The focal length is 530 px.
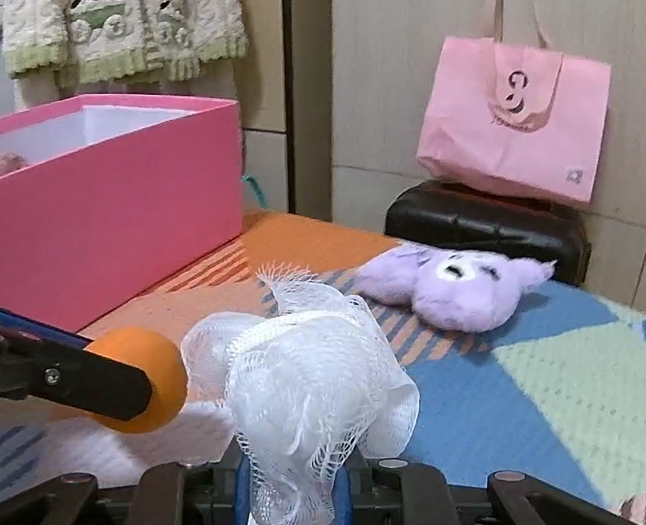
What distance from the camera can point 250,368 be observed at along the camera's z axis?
0.128m

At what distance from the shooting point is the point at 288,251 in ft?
1.335

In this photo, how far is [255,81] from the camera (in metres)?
1.289

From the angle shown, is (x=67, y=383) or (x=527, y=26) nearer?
(x=67, y=383)

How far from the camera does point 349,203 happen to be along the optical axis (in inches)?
46.58

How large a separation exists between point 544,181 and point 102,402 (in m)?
0.820

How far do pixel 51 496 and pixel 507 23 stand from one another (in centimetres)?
102.3

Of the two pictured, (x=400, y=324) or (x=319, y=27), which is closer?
(x=400, y=324)

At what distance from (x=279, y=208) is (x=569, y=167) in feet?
2.570

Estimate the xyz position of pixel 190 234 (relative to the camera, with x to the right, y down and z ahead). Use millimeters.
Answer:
(-95, -21, 377)

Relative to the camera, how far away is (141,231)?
0.332 metres

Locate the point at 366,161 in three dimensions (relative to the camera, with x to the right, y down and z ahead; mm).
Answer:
(93, -217, 1124)

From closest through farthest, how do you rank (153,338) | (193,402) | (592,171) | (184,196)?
(153,338), (193,402), (184,196), (592,171)

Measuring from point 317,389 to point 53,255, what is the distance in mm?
213

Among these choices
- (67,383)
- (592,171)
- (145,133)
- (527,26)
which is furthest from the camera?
(527,26)

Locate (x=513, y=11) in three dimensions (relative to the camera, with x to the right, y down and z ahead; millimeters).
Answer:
(355, -471, 868)

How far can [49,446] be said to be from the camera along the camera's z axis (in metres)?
0.214

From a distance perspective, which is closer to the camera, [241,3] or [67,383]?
[67,383]

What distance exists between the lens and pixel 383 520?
0.295 ft

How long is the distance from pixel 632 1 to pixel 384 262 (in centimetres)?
83.1

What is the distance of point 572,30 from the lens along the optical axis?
834 millimetres

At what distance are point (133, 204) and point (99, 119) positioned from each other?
20.6 centimetres

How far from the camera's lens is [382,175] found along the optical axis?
1.120m
